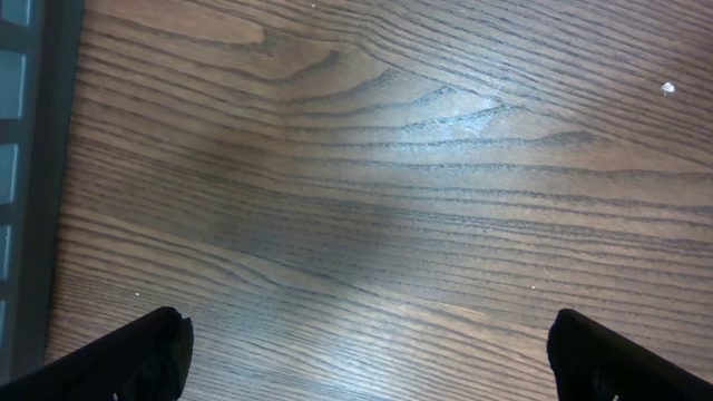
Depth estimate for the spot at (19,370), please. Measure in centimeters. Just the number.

19.0

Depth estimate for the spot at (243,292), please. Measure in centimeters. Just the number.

21.4

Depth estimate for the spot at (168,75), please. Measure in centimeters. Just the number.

18.9

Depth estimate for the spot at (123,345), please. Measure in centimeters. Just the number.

7.1

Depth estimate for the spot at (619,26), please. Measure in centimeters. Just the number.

18.8

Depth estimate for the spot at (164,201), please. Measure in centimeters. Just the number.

20.2

